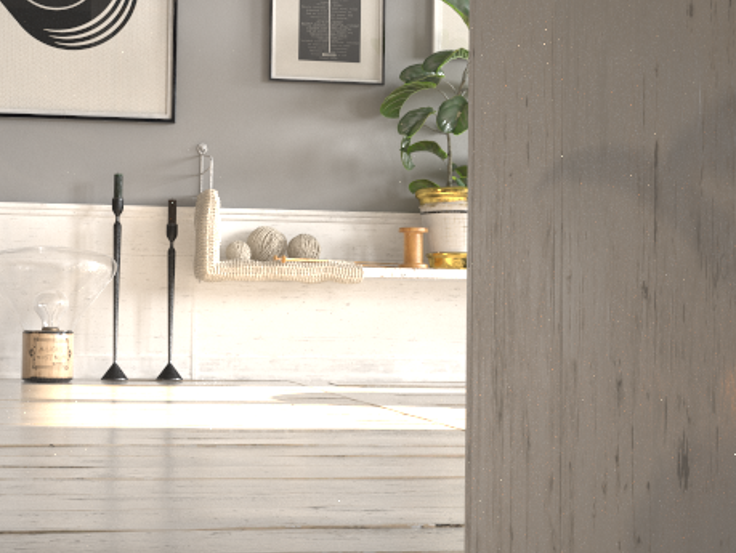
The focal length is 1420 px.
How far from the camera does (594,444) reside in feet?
2.35

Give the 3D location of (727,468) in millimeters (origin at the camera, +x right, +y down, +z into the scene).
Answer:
(144, 77, 583)

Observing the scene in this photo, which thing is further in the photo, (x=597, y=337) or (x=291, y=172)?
(x=291, y=172)

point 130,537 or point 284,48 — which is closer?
point 130,537

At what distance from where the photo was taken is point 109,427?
2820mm

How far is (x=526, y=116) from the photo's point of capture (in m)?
0.82

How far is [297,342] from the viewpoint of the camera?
498 centimetres

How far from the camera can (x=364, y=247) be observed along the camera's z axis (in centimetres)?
504

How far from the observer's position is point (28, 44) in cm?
476

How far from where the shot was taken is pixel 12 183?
15.6 ft

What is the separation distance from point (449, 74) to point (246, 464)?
316cm

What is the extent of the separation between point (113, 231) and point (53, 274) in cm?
53

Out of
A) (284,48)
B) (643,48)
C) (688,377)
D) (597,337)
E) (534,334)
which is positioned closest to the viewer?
(688,377)

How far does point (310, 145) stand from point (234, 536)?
3.61 m

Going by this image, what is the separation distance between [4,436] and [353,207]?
8.68 feet

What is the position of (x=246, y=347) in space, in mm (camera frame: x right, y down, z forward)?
(-426, 246, 4937)

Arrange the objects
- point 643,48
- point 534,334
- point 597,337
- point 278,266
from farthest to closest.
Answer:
point 278,266, point 534,334, point 597,337, point 643,48

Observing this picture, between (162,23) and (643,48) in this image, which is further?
(162,23)

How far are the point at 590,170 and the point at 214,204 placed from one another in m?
3.93

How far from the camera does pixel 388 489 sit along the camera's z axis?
1902 millimetres

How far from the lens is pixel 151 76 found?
15.9 ft

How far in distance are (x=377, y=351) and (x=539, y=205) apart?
168 inches

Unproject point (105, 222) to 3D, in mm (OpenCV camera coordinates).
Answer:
(-905, -188, 4830)
